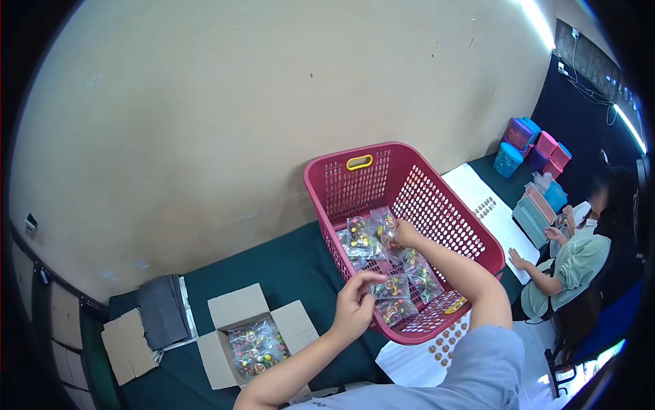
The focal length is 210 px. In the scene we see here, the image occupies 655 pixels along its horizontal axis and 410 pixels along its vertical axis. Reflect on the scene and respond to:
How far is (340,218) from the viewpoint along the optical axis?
0.832 m

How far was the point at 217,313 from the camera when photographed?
20.70 inches

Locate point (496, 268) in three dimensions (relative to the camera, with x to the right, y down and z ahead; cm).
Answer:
(44.8, 16.5, 41.9)

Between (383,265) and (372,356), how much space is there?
0.333 meters

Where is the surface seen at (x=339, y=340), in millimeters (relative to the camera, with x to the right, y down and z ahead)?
(14, 213, 289)

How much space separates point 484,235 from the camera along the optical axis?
1.604 feet

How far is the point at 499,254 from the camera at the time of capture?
1.407 ft

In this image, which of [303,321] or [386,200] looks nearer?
[303,321]

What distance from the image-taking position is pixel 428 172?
2.157 ft

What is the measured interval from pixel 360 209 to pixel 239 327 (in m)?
0.649

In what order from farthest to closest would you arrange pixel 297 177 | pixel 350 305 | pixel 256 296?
pixel 297 177
pixel 256 296
pixel 350 305

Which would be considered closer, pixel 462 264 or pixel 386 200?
pixel 462 264

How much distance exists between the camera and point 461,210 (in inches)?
22.20

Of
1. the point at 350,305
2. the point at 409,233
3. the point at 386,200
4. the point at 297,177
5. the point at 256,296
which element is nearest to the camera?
the point at 350,305

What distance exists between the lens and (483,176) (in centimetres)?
112.2

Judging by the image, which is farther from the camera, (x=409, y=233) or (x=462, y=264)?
(x=409, y=233)

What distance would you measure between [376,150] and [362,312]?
552 millimetres

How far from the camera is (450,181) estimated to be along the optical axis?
3.526 feet

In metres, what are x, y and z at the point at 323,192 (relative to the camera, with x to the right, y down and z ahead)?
(-0.026, -0.052, 0.688)

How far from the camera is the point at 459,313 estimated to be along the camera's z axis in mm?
336

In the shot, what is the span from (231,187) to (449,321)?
678 mm

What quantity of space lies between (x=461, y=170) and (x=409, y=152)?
0.699 m

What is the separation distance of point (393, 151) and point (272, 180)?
436mm
